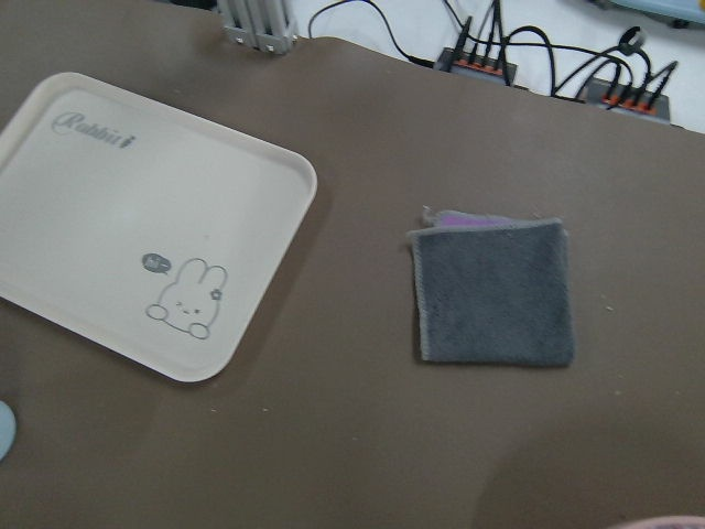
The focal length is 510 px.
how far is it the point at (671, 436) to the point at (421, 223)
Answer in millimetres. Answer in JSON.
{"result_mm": 256}

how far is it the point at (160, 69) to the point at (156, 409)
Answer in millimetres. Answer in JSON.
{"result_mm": 334}

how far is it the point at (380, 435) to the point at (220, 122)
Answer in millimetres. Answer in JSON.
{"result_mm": 323}

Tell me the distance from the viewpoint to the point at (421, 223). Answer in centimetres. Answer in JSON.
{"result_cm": 45.2}

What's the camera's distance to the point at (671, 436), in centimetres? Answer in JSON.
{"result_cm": 38.6}

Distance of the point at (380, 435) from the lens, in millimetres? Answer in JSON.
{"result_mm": 396}

